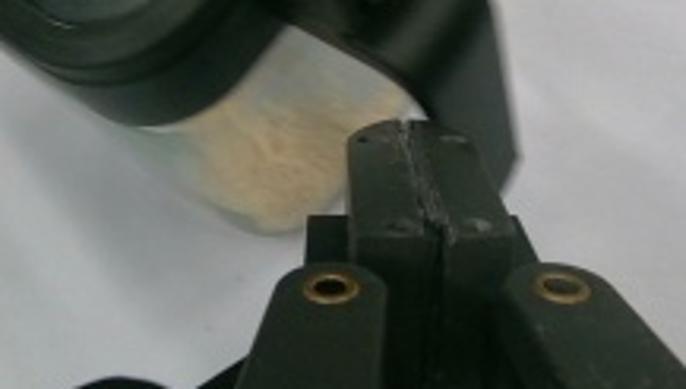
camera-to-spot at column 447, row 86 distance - 0.087m
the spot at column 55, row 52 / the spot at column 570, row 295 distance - 0.072m
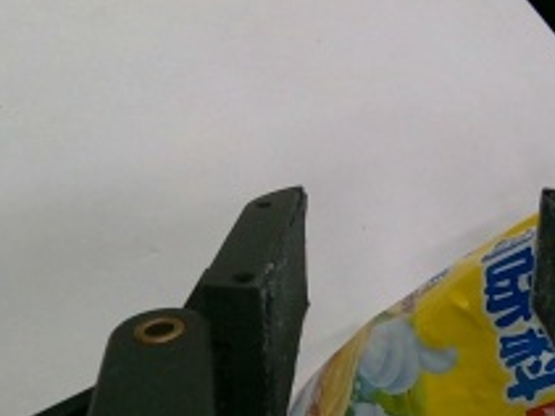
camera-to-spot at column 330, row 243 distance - 0.306m
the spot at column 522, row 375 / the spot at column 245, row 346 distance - 0.107m
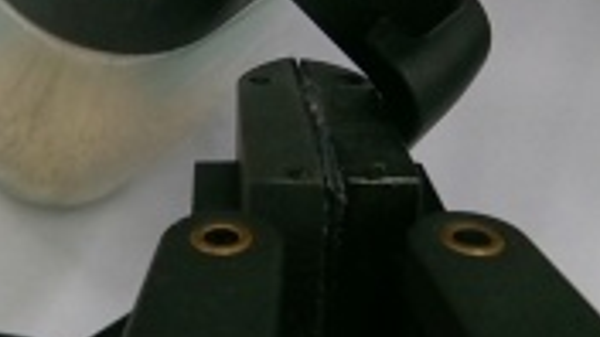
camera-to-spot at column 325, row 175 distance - 0.084m
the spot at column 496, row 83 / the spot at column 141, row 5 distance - 0.136m
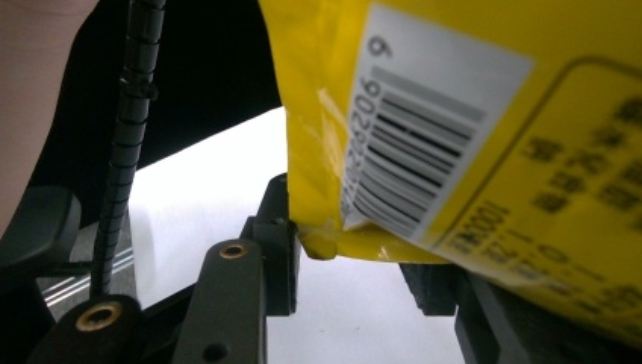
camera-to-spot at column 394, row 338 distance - 0.192m
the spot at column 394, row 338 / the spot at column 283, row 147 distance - 0.209m
